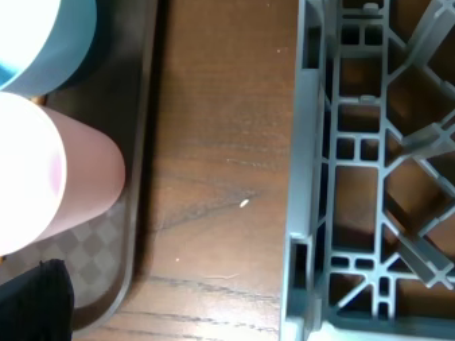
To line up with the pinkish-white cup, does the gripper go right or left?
left

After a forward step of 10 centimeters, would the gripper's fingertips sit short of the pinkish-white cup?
yep

